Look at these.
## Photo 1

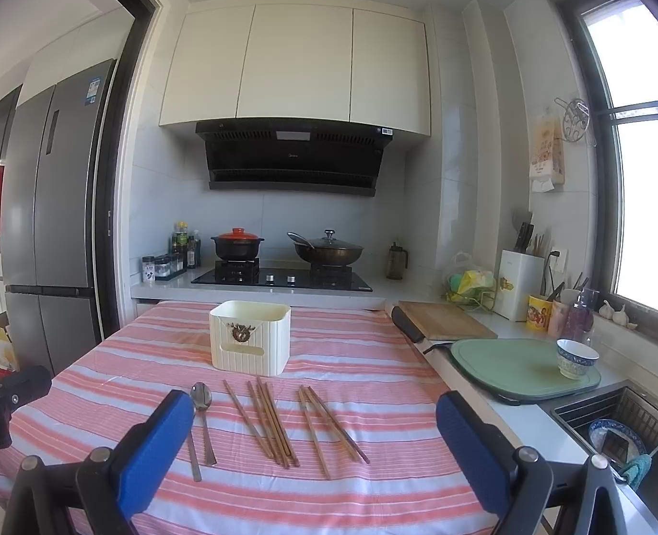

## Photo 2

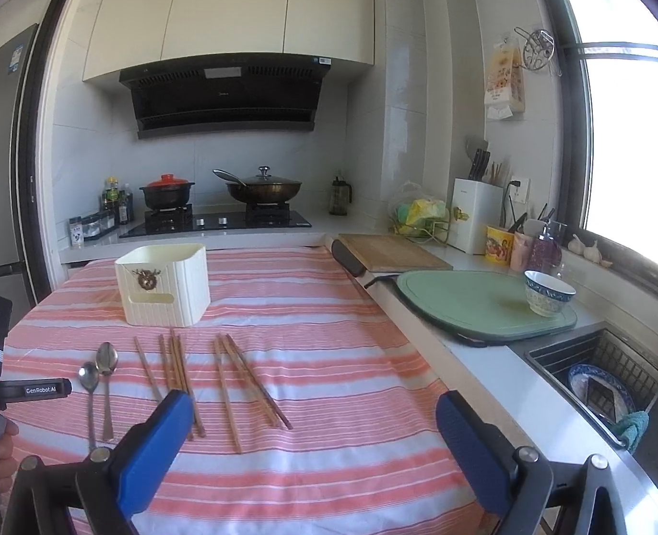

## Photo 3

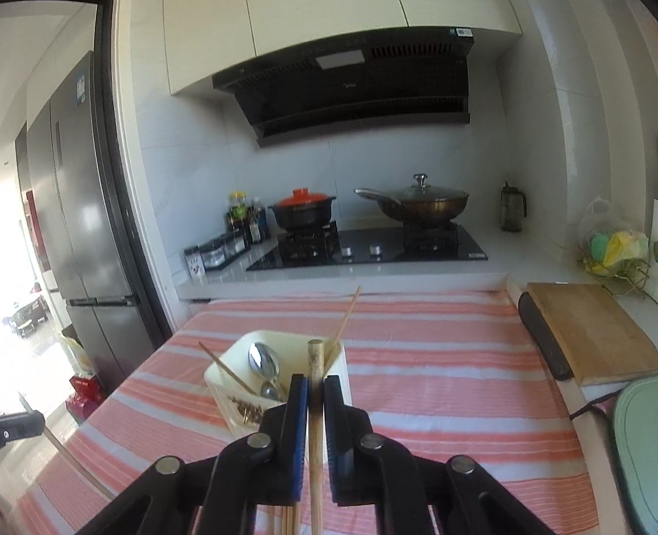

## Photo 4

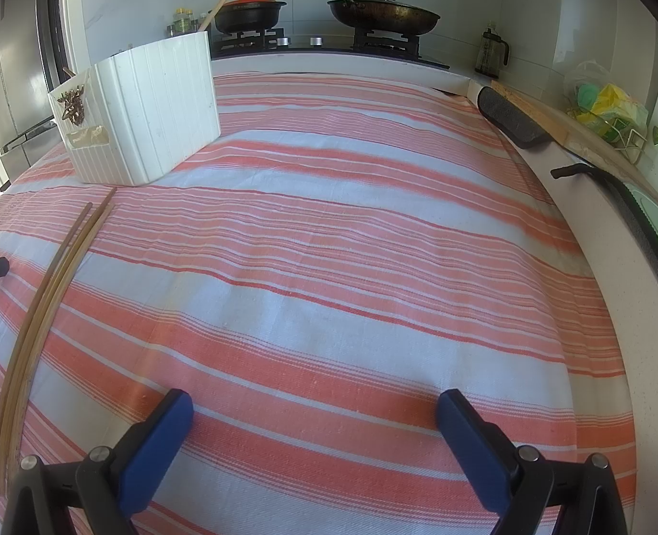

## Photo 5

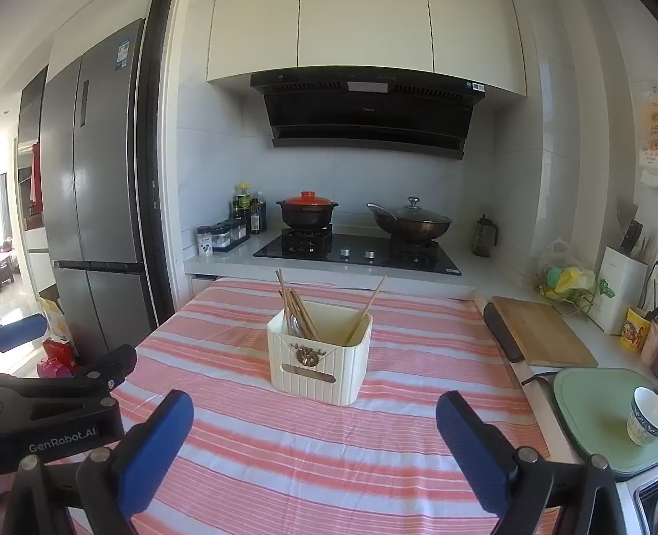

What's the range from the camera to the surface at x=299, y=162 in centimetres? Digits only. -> 140.8
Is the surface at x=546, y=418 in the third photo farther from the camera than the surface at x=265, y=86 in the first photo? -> nope
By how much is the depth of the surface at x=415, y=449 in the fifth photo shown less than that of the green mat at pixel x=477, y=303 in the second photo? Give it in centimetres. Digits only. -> 10.7
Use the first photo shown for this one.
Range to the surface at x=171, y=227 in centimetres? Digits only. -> 142.2
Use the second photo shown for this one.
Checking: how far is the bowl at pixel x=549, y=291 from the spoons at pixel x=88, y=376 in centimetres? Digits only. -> 75.6
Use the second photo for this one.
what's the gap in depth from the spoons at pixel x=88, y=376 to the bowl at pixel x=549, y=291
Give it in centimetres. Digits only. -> 12.2
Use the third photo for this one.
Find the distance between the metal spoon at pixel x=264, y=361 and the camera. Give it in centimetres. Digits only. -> 41.9
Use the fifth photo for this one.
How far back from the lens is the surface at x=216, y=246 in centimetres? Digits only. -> 110.7
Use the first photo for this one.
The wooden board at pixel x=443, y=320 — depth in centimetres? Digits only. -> 80.6
